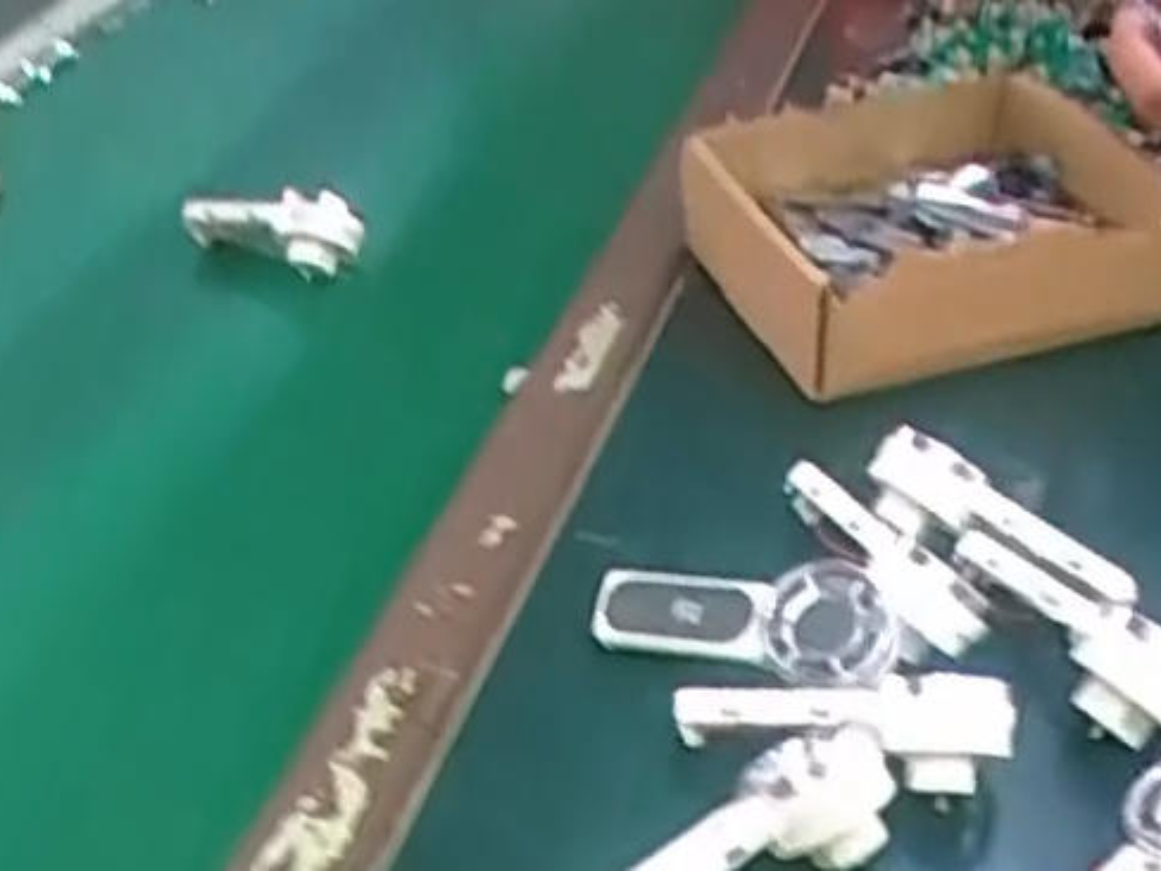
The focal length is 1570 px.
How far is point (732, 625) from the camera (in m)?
0.467
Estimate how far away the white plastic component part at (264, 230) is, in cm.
71.9
